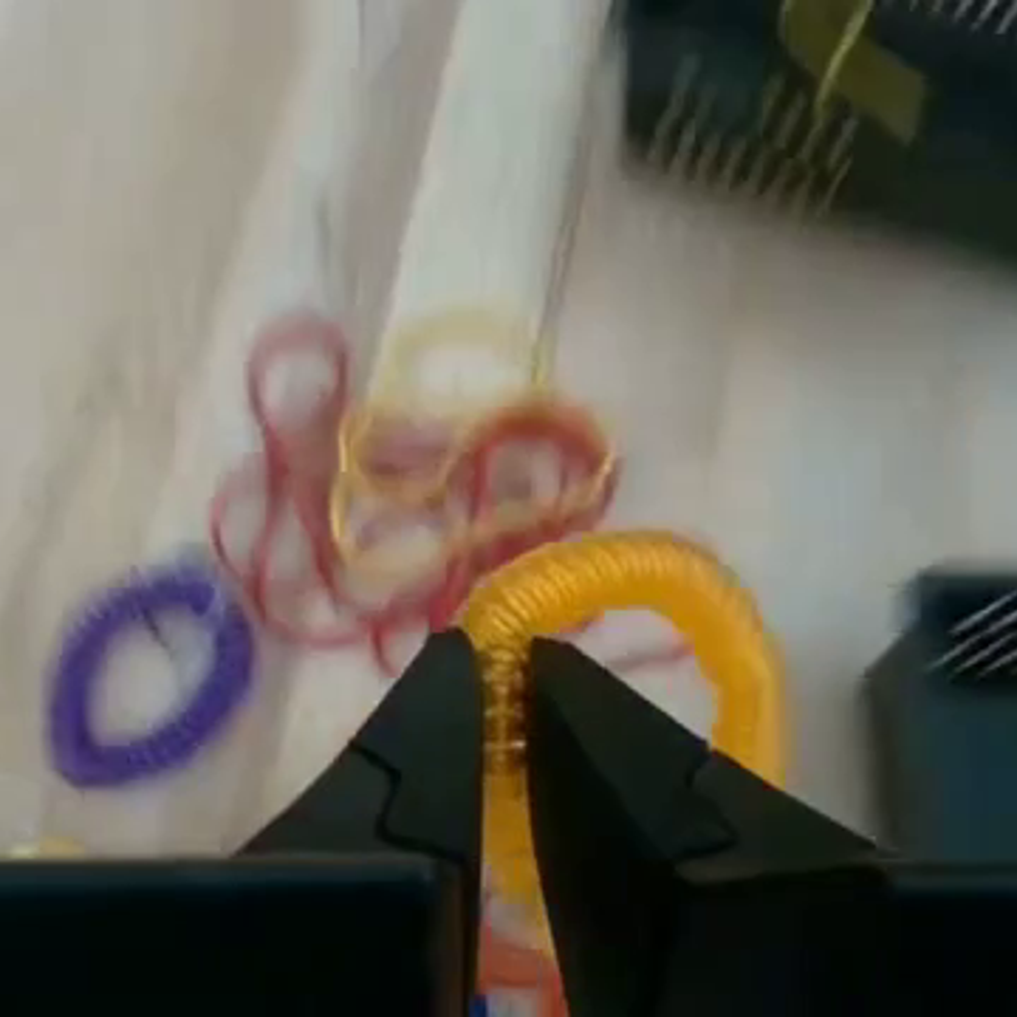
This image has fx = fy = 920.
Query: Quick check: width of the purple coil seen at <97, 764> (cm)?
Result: roughly 5.1 centimetres
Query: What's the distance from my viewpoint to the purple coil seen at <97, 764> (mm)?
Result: Estimated at 213 millimetres.
